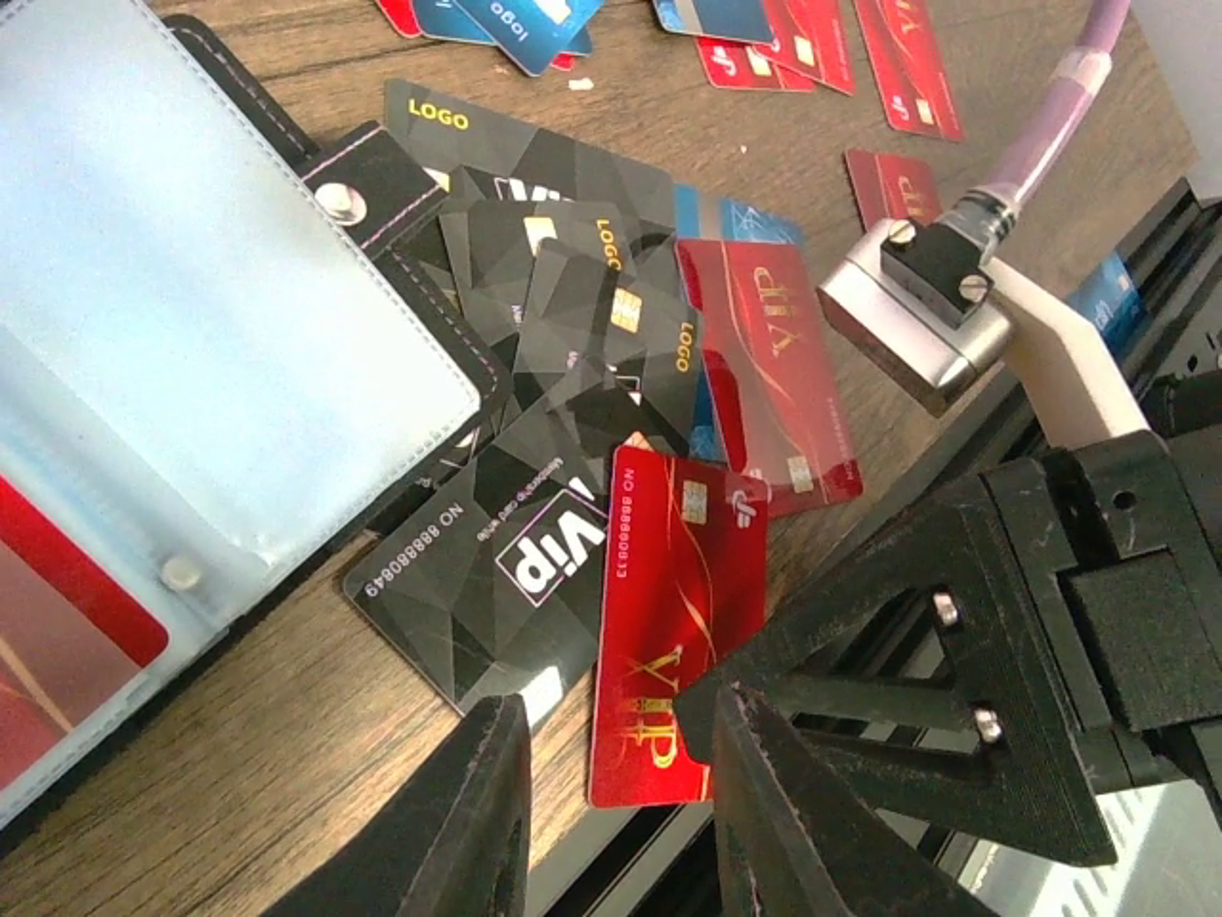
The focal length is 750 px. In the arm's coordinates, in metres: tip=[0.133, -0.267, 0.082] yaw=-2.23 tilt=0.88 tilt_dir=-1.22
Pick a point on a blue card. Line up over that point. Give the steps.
Blue card: pixel (531, 29)
Going straight down, the gripper lands at: (433, 715)
Gap right in the picture ≈ 0.013 m
Gap up in the picture ≈ 0.179 m
Picture right, in the arm's axes = (cos(yaw), sin(yaw)) = (cos(-2.23), sin(-2.23)) = (-0.612, -0.790)
Picture up, in the arm's axes = (-sin(yaw), cos(yaw)) = (0.790, -0.612)
Move = gap right · picture right + gap up · picture up = 0.013 · (-0.612, -0.790) + 0.179 · (0.790, -0.612) = (0.133, -0.120) m
New position = tip + move = (0.133, -0.267) + (0.133, -0.120) = (0.266, -0.387) m
Distance to move = √(0.133² + (-0.120)²) = 0.179 m
Lined up already (within 0.02 m)? 0.179 ≥ 0.02, so no
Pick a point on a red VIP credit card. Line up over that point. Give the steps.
Red VIP credit card: pixel (684, 581)
Going straight down, the gripper lands at: (433, 715)
Gap right in the picture ≈ 0.064 m
Gap up in the picture ≈ 0.030 m
Picture right, in the arm's axes = (cos(yaw), sin(yaw)) = (cos(-2.23), sin(-2.23)) = (-0.612, -0.790)
Picture up, in the arm's axes = (-sin(yaw), cos(yaw)) = (0.790, -0.612)
Move = gap right · picture right + gap up · picture up = 0.064 · (-0.612, -0.790) + 0.030 · (0.790, -0.612) = (-0.015, -0.069) m
New position = tip + move = (0.133, -0.267) + (-0.015, -0.069) = (0.118, -0.336) m
Distance to move = √((-0.015)² + (-0.069)²) = 0.071 m
Lined up already (within 0.02 m)? 0.071 ≥ 0.02, so no
